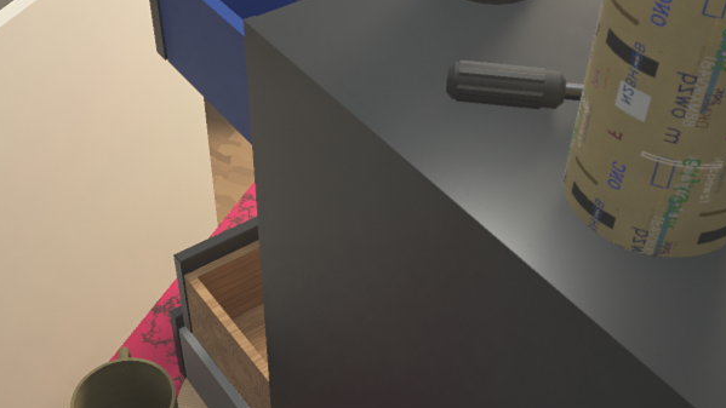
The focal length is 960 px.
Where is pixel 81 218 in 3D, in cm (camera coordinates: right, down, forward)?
(-34.4, 1.8, 116.6)

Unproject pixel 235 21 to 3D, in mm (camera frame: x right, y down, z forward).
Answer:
(-71, -103, 536)

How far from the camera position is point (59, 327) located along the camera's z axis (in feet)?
3.92

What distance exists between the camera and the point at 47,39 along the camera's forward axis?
100.4 cm

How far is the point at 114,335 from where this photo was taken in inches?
52.40

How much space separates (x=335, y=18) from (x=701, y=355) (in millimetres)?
251

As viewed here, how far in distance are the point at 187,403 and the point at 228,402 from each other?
0.10 m

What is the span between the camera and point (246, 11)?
64.6 centimetres

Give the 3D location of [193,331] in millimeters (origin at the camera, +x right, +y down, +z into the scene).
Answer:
(-153, 115, 865)

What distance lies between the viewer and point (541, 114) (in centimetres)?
43.5

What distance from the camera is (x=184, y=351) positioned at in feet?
3.03

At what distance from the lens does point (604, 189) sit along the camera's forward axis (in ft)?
1.17

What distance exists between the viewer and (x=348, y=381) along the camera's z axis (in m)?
0.57

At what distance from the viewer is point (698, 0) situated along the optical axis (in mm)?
293
